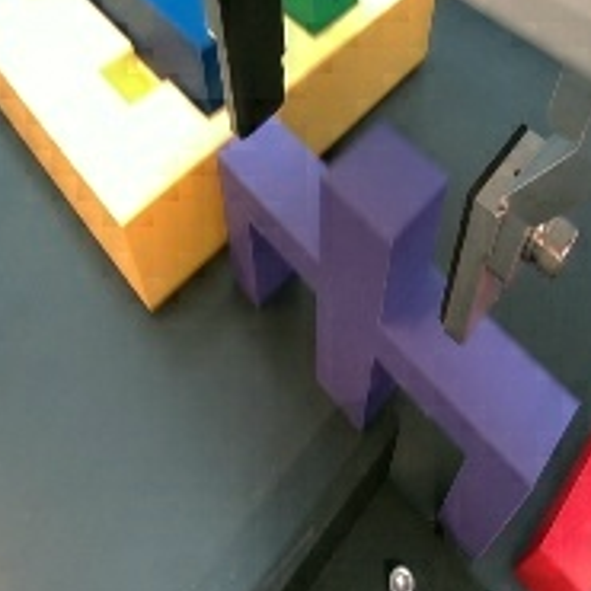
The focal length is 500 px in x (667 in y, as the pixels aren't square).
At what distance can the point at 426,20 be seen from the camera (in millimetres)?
325

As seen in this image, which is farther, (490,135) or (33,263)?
(490,135)

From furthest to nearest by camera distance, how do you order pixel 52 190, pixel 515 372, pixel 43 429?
1. pixel 52 190
2. pixel 43 429
3. pixel 515 372

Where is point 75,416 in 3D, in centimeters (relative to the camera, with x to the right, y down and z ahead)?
(-10.2, 4.2, 23.5)

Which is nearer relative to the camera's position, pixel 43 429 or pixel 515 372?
pixel 515 372

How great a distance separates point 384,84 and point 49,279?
0.22 metres

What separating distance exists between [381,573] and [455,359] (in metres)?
0.07

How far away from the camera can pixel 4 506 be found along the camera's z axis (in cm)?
21.8

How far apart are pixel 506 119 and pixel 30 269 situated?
0.29 meters

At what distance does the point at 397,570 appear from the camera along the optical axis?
7.39 inches

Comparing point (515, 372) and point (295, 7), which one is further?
point (295, 7)

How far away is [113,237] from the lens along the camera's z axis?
242 mm

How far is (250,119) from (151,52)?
0.12 meters

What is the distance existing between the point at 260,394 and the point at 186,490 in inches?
1.81

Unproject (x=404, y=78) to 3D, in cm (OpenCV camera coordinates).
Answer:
(7.5, -11.3, 34.2)

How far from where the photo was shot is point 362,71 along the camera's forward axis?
0.974ft

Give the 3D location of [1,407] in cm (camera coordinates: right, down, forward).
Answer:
(-13.7, 3.9, 23.9)

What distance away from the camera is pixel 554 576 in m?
0.18

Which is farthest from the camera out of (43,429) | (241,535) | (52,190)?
(52,190)

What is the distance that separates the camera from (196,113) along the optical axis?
24.6cm

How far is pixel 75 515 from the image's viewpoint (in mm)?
215

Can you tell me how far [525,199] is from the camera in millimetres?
107
